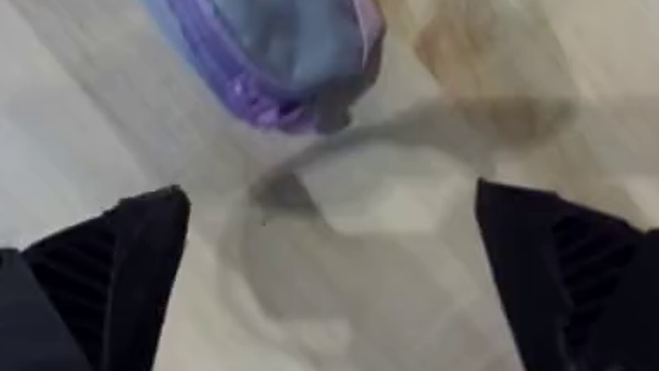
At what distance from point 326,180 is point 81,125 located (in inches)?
5.00

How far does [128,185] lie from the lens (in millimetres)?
319

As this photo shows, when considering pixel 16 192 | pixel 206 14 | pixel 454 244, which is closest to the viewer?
pixel 206 14

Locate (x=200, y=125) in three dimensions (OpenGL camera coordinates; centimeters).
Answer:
(-6.3, 3.0, -30.9)

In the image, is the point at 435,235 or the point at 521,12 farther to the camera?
the point at 435,235

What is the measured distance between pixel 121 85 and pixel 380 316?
0.172m

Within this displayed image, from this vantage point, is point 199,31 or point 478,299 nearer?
point 199,31

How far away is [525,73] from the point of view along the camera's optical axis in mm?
287

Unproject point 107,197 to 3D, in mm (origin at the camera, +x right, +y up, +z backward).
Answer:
(-113, -6, -321)

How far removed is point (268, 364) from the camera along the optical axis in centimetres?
32.6

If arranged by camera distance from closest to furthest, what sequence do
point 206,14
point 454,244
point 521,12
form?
point 206,14
point 521,12
point 454,244

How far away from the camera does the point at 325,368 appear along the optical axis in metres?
0.322

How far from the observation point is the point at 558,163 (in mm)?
292

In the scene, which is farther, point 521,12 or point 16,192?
point 16,192

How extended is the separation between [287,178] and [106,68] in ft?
0.346

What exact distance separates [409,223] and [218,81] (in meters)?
0.128

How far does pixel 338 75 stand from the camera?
0.804 ft

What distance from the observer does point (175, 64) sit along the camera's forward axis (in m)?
0.306

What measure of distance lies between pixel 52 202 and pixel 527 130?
9.40 inches

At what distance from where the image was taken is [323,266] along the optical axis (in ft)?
1.028

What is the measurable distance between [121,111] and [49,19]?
0.058 metres

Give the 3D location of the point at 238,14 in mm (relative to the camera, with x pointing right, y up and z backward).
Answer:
(-31, 58, -211)

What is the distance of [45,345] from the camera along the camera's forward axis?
0.387ft
